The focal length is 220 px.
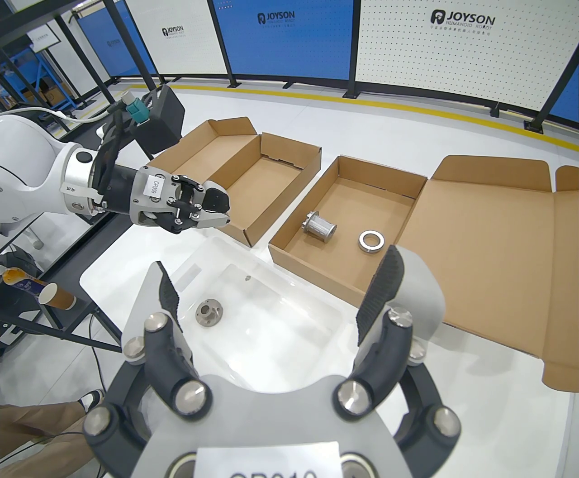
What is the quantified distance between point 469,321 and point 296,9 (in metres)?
1.834

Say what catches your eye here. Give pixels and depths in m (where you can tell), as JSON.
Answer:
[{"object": "metal ring", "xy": [372, 242]}, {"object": "clear plastic tray", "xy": [290, 326]}, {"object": "paper cup", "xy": [56, 297], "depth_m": 0.629}, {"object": "ribbed metal cylinder", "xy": [319, 228], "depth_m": 0.447}, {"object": "round flanged disc", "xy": [209, 312], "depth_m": 0.419}]

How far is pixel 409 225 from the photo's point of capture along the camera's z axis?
15.08 inches

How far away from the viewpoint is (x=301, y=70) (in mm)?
1559

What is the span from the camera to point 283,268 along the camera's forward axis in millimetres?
464

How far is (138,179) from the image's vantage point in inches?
10.16

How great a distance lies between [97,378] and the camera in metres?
0.905

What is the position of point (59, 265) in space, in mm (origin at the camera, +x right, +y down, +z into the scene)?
(-827, 102, 790)

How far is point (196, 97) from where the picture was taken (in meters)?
2.065

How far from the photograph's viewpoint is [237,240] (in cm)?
51.2

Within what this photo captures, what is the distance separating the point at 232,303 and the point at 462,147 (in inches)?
47.88

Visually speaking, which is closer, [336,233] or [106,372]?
[336,233]

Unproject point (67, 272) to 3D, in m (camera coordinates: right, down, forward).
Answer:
(-0.775, 0.124, 0.769)

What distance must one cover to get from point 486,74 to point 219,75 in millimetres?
2138

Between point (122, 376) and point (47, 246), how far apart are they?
2.369 meters

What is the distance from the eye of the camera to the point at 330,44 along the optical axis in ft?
4.295

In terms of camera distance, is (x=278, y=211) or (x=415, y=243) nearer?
(x=415, y=243)

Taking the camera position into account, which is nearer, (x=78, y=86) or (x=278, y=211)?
(x=278, y=211)
